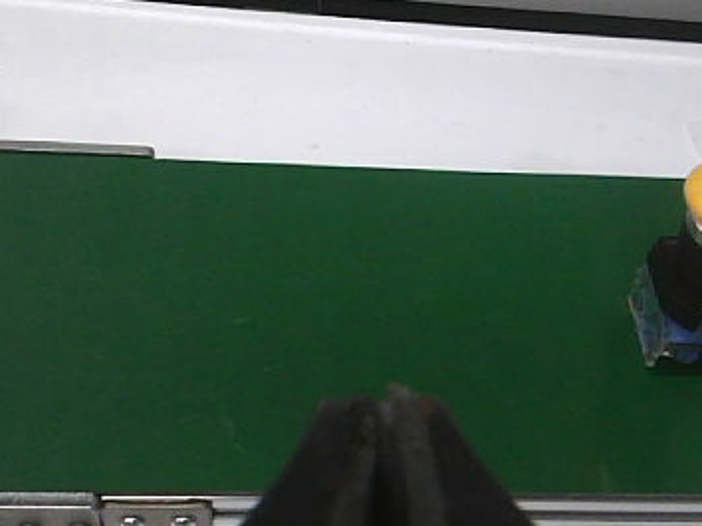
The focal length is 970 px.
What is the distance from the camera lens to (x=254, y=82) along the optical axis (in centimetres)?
53.8

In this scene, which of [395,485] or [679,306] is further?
[679,306]

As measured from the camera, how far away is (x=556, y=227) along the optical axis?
39.2 cm

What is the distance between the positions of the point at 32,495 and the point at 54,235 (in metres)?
0.11

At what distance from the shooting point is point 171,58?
21.48 inches

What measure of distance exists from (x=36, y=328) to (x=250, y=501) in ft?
0.33

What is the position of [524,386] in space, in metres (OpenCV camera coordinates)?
(0.061, 0.043, 0.339)

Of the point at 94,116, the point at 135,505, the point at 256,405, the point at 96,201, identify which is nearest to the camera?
the point at 135,505

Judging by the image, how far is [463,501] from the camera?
9.1 cm

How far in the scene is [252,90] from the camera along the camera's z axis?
53.4 cm

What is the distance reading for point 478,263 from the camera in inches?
14.81

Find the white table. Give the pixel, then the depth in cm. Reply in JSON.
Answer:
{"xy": [334, 66], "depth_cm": 55.3}

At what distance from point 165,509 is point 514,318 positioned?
0.463 ft

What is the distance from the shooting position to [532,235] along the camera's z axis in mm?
388

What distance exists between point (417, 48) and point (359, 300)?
0.26m

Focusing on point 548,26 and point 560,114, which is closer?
point 560,114

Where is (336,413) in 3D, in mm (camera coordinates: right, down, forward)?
(-2, 17, 110)

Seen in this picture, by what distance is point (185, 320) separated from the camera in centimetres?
34.8
